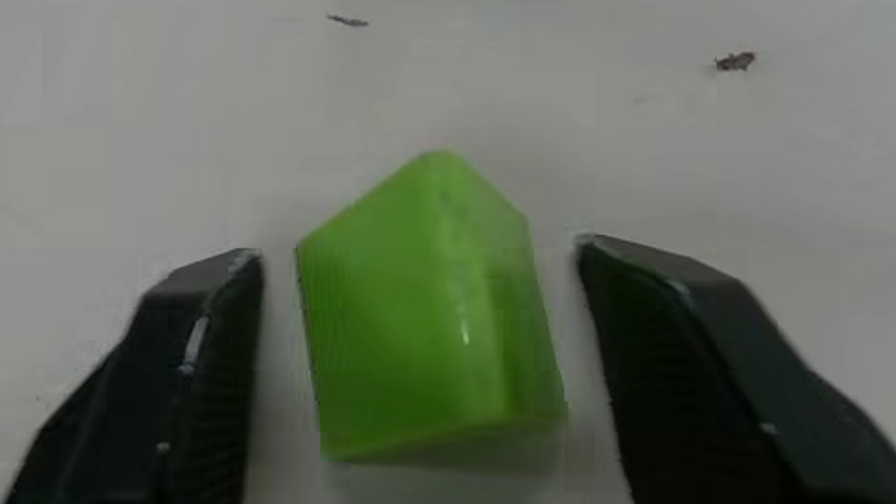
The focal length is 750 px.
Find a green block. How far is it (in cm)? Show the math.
Location: (424, 314)
Edges: (397, 172), (446, 439)
Size in pixels = √((446 - 397)² + (439 - 172)²) = 271 px
True size ≈ 3.1 cm
Depth = focal length × true size / size in pixels = 750 × 3.1 / 271 = 8.6 cm
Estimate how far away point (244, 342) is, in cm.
8.6
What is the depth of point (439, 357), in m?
0.076
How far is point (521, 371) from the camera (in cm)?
7.8
